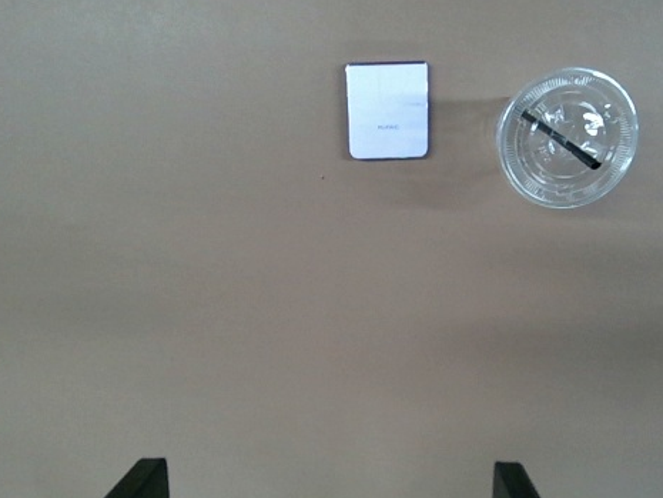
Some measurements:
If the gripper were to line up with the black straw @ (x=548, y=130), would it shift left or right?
right

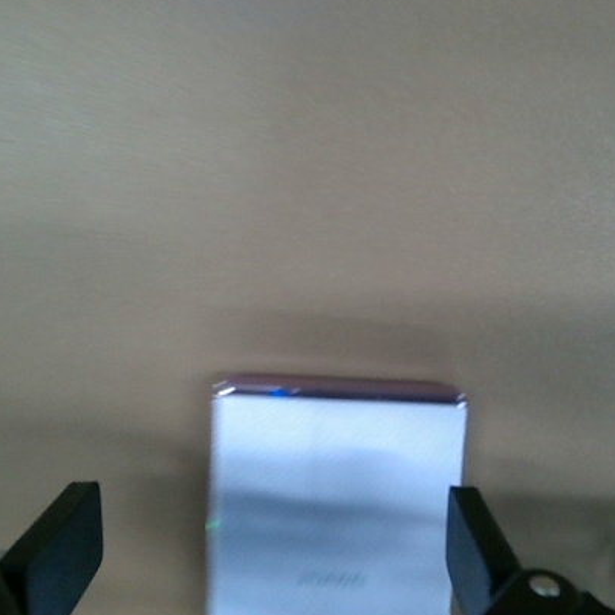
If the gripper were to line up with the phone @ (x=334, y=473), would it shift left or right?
right

